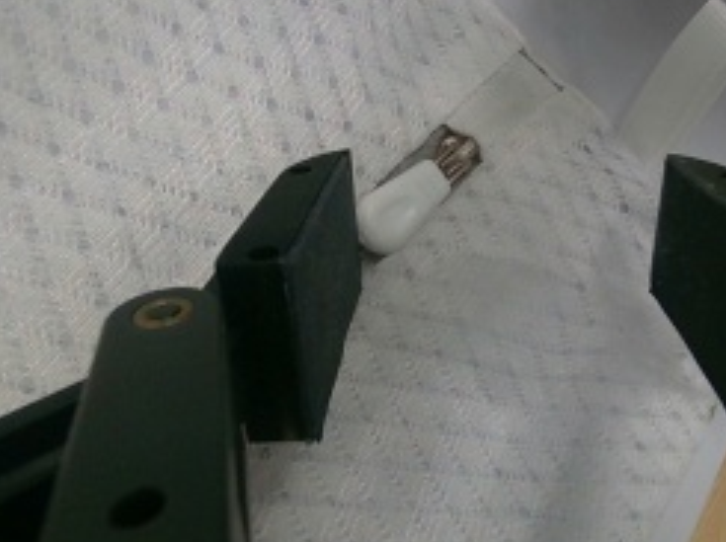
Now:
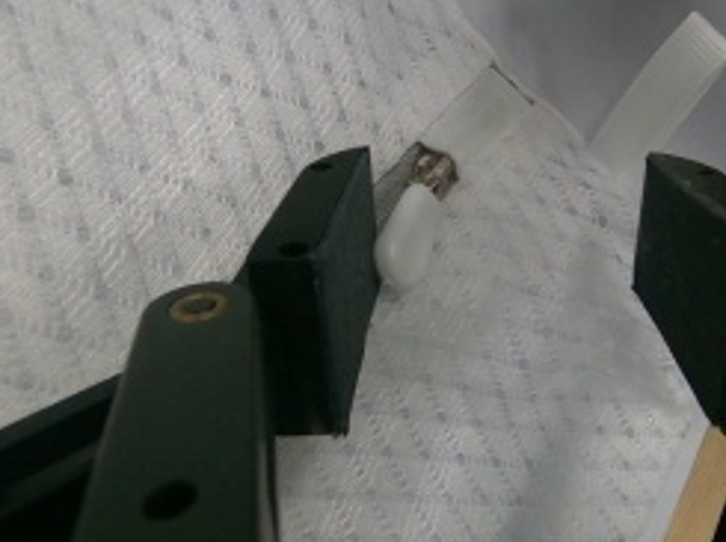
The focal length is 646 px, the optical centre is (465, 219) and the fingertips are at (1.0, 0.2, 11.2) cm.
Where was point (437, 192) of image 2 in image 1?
[457, 175]
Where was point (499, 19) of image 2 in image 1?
[530, 5]
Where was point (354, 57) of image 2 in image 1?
[377, 45]
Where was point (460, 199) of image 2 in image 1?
[481, 180]
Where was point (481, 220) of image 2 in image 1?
[499, 202]
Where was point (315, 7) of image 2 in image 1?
out of view
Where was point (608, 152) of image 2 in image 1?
[635, 139]
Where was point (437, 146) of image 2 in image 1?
[461, 129]
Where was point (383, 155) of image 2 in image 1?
[408, 137]
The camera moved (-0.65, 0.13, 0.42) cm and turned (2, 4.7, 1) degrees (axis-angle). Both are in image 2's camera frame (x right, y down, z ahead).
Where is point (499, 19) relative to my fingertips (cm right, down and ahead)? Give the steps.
Match in image 1: (530, 5)
Lens distortion: small
With the camera's turn undone = (530, 5) rotated by (-2, -4.7, -1) degrees = (473, 30)
Disparity in x = 473 - 499 = -26 px
Pixels from centre = 473 - 465 = 8 px
Depth = (focal length * move right - pixels from centre * move ahead) / disparity = (646 * (-0.65) - 8 * 0.42) / (-26) = (-419.9 - 3.36) / (-26) = -423.26 / (-26) = 16.3 cm
Right of the camera = (x - centre x) * depth / focal length = (499 - 465) * 16.3 / 646 = 0.9 cm
Down from the camera = (y - centre y) * depth / focal length = (19 - 219) * 16.3 / 646 = -5.0 cm
From the fingertips = (right, down, depth) - fingertips = (0.9, -5.0, 16.3) - (1.0, 0.2, 11.2) = (-0.1, -5.2, 5.1) cm
Would the fingertips close on that exact spot? no
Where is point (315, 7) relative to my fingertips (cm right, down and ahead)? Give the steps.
Match in image 1: out of view, so can't triangulate
Depth by eye ~ 13.1 cm
Right of the camera = (x - centre x) * depth / focal length = (315 - 465) * 13.1 / 646 = -3.0 cm
Down from the camera = (y - centre y) * depth / focal length = (7 - 219) * 13.1 / 646 = -4.3 cm
From the fingertips = (right, down, depth) - fingertips = (-3.0, -4.3, 13.1) - (1.0, 0.2, 11.2) = (-4.0, -4.5, 1.9) cm
Would the fingertips close on that exact spot? no
